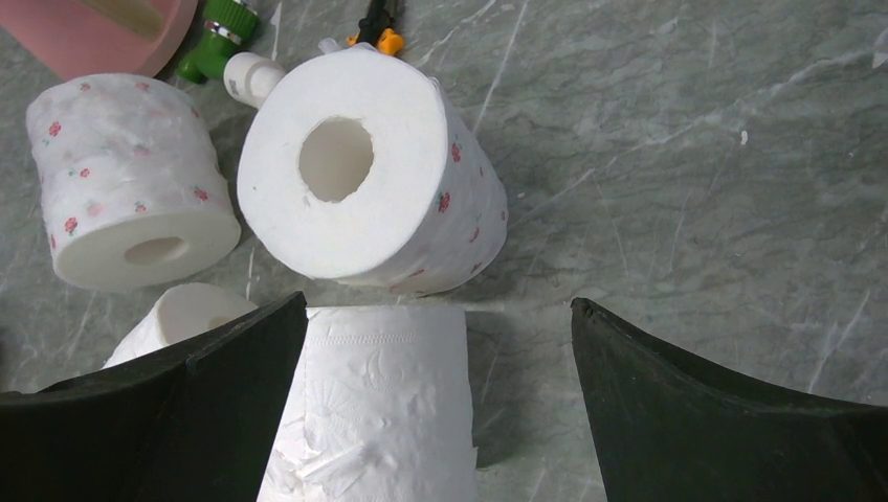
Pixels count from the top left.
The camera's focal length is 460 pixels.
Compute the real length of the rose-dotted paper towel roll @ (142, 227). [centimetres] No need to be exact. ~15cm
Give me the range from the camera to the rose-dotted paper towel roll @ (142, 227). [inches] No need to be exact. ~11in
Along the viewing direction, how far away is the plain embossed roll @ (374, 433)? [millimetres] ~194mm
